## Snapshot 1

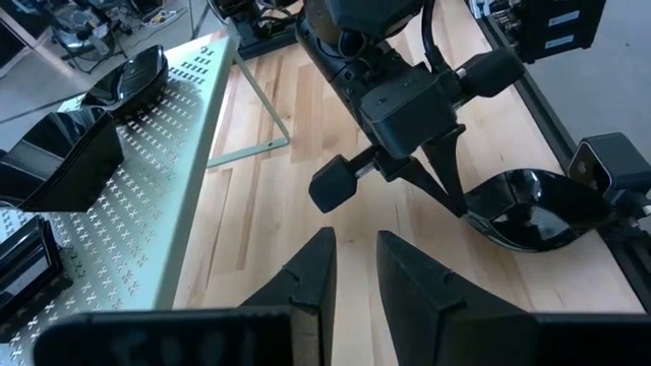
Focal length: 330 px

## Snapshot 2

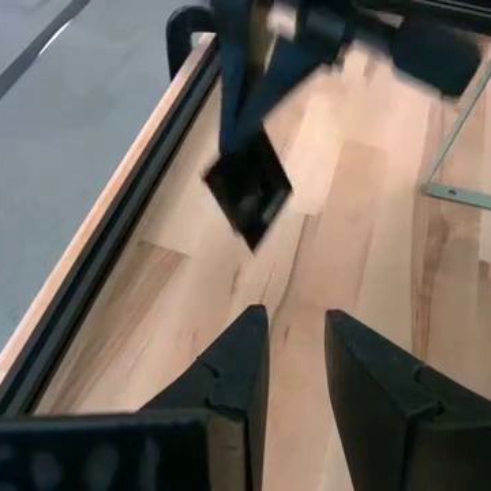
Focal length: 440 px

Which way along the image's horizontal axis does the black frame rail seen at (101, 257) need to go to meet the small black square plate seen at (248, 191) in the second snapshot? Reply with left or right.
Right.
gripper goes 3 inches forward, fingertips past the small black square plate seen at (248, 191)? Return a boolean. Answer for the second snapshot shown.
False
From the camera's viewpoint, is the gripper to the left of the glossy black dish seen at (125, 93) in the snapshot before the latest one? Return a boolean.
False
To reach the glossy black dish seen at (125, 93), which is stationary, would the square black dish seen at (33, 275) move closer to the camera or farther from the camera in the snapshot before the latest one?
Farther.
